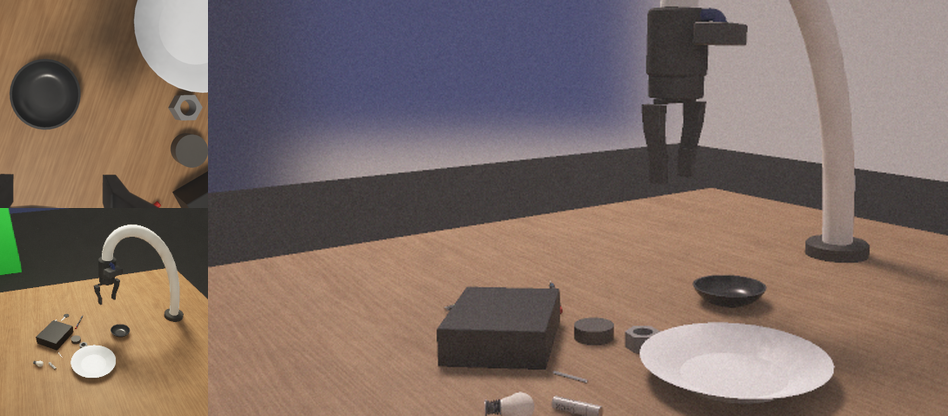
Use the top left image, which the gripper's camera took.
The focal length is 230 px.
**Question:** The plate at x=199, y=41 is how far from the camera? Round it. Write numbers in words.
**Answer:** thirty-two centimetres

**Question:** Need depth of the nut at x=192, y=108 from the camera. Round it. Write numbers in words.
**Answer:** thirty-one centimetres

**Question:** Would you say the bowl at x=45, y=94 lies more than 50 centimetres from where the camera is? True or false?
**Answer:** false

